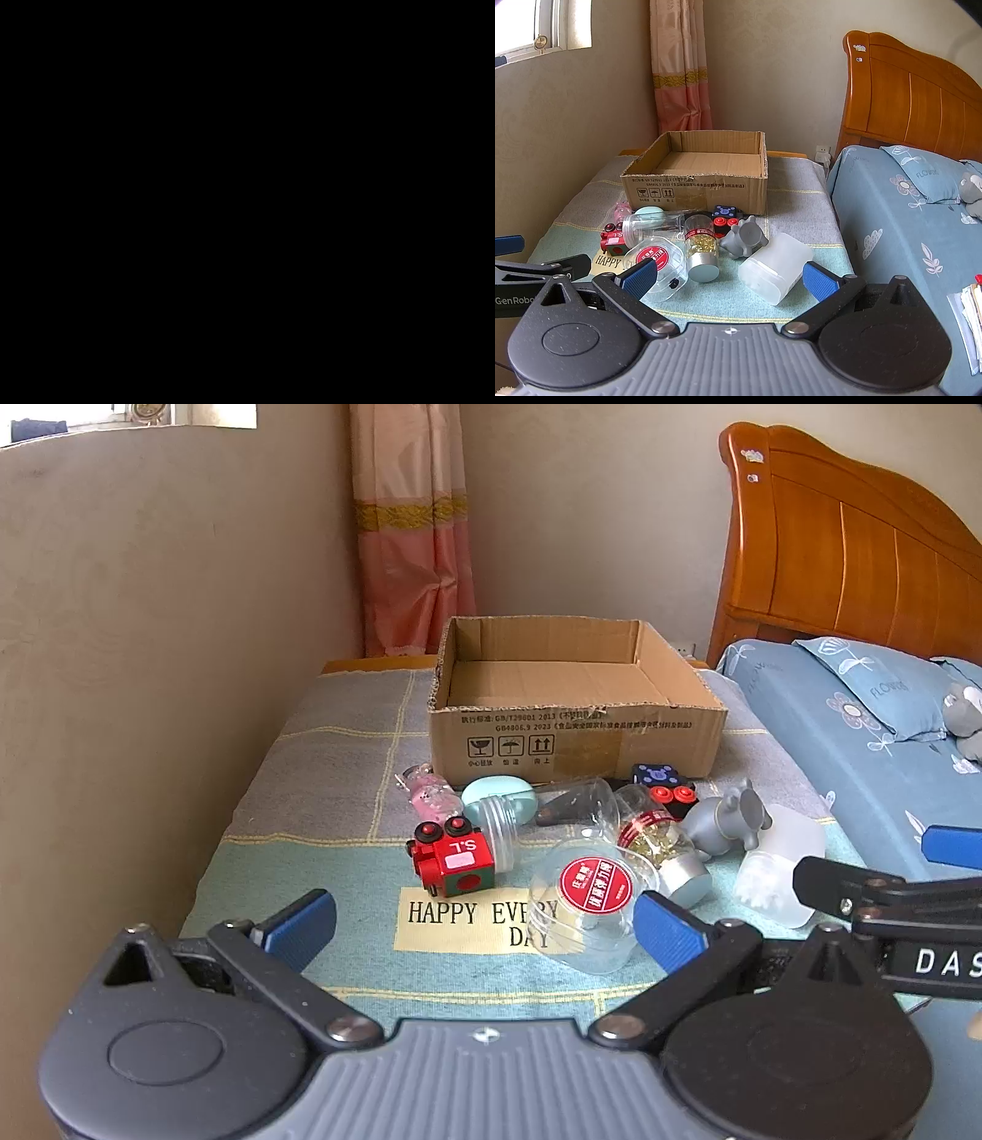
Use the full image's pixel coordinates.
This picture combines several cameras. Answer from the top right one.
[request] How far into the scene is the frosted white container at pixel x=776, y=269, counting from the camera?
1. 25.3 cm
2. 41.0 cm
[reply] 1
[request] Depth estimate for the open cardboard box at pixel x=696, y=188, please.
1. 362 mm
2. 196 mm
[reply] 1
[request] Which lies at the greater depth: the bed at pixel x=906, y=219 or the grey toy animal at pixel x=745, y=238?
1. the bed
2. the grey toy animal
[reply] 1
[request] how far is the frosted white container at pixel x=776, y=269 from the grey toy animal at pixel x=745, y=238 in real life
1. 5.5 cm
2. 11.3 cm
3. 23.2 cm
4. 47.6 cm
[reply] 1
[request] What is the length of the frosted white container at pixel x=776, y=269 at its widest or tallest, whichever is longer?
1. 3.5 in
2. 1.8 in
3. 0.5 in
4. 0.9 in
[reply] 1
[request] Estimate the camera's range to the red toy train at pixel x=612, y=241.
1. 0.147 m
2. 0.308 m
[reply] 2
